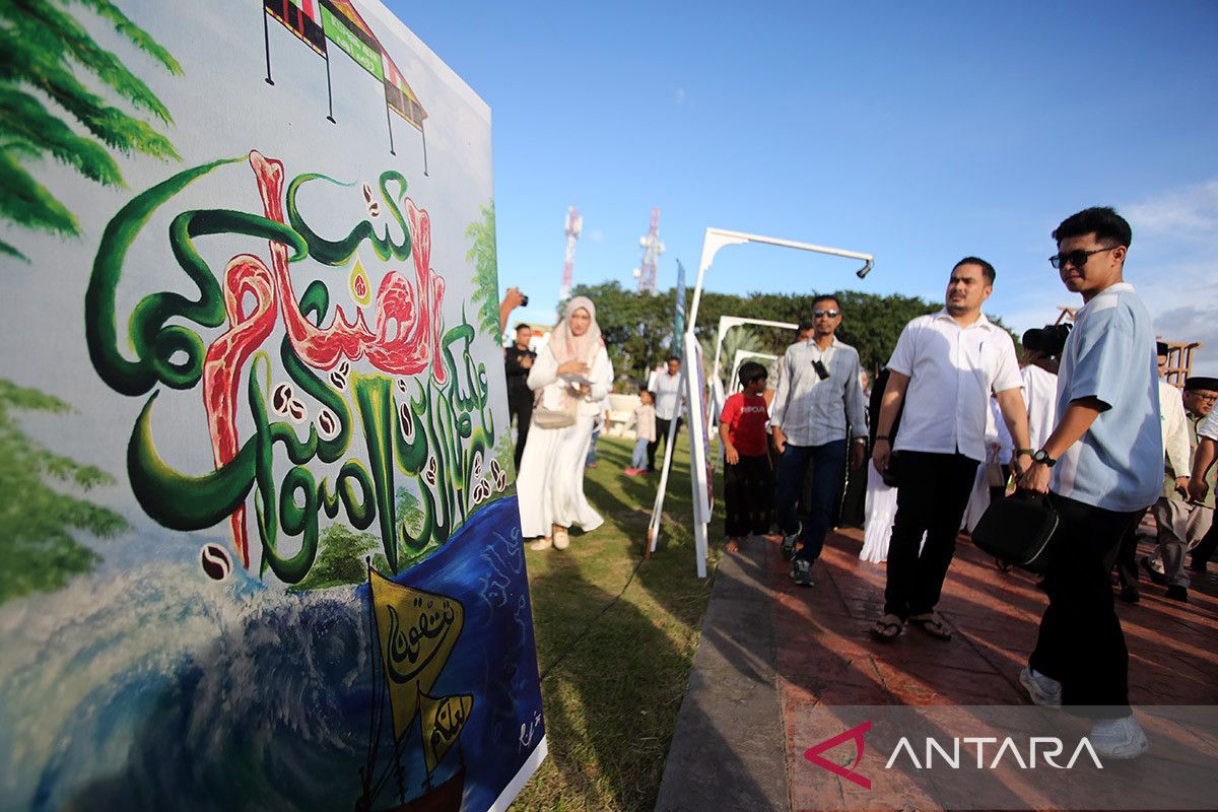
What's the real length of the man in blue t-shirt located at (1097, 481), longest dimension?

About 172 cm

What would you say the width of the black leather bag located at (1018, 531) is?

About 25 cm

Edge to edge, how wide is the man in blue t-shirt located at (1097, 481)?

About 45 cm

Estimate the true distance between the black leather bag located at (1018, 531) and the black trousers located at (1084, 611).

About 33 cm

